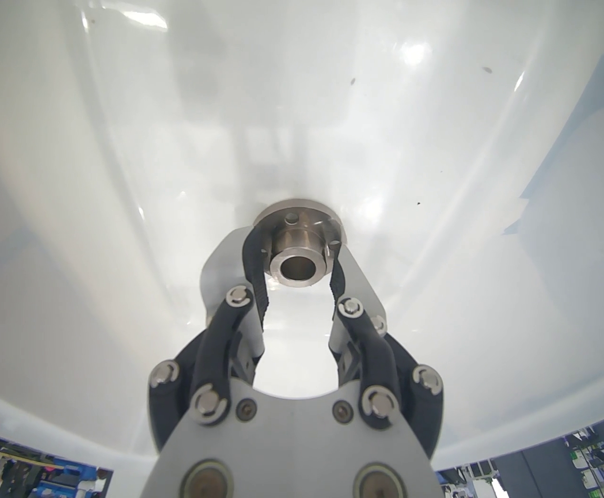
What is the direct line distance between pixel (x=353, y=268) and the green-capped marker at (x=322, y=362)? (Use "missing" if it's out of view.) missing
Where in the image do you see the flanged hub, and how far from the camera (in millimetres)? (Use "missing" if it's out of view.) (x=298, y=250), 121 mm
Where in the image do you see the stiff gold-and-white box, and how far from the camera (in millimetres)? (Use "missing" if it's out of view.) missing
